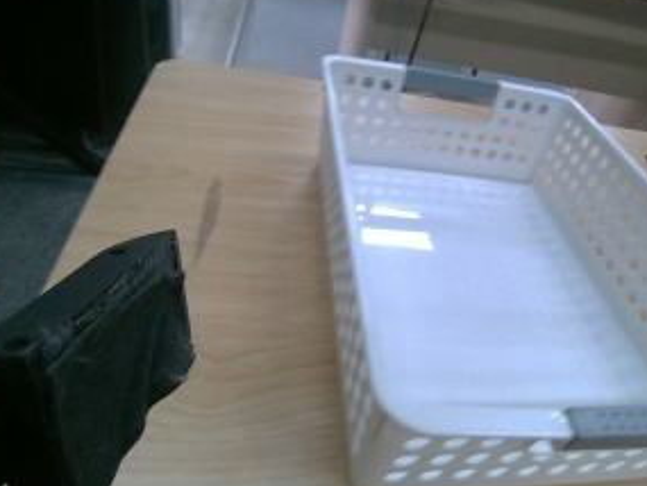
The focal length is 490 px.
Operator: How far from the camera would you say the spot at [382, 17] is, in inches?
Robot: It's about 61.9 inches away.
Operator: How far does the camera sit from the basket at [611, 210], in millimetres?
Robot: It's 323 millimetres away.
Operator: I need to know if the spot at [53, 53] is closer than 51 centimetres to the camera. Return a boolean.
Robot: false
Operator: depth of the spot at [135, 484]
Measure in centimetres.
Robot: Approximately 20.1 centimetres.
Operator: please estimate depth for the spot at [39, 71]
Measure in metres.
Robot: Its depth is about 1.268 metres.
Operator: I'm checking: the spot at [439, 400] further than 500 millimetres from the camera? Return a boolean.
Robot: false
